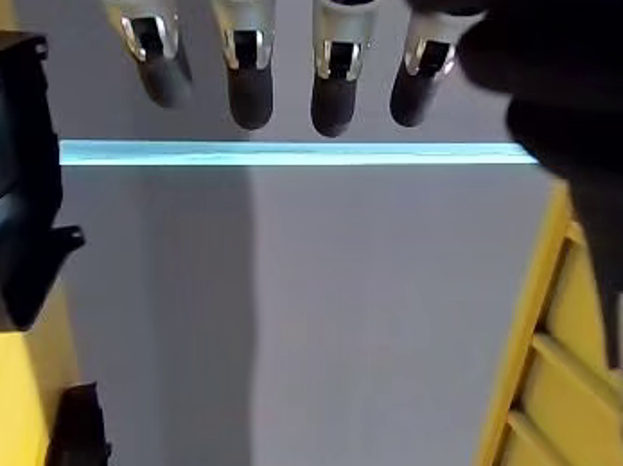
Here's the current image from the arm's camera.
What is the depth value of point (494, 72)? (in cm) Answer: I'd say 6.3 cm.
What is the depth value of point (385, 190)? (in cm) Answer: I'd say 97.9 cm.
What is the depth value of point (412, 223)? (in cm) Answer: I'd say 102.3 cm.
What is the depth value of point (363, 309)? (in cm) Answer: I'd say 107.5 cm.
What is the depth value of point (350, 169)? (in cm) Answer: I'd say 94.5 cm.
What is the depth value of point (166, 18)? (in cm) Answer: I'd say 13.5 cm.
